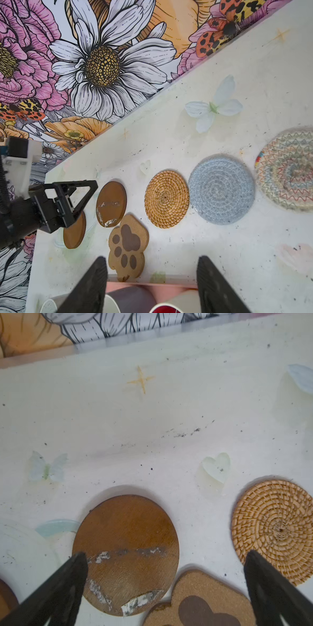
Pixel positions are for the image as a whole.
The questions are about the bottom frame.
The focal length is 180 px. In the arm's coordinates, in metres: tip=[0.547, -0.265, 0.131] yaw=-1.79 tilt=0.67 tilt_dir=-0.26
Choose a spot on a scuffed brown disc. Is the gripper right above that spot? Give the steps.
Scuffed brown disc: at (128, 549)
Spot straight below the gripper: (162, 532)
Offset right in the image ≈ -0.034 m
Offset up in the image ≈ -0.016 m
Image right, in the arm's axes = (cos(yaw), sin(yaw)) = (cos(-1.79), sin(-1.79)) = (-0.217, -0.976)
Image up, in the arm's axes = (-sin(yaw), cos(yaw)) = (0.976, -0.217)
Move = offset right * image right + offset up * image up = -0.034 * (-0.217, -0.976) + (-0.016) * (0.976, -0.217) = (-0.008, 0.037) m
Goal = tip + move = (0.547, -0.265) + (-0.008, 0.037) = (0.539, -0.228) m
Distance to move = sqrt((-0.008)^2 + 0.037^2) = 0.038 m
Lined up (within 0.02 m)? 0.038 >= 0.02, so no
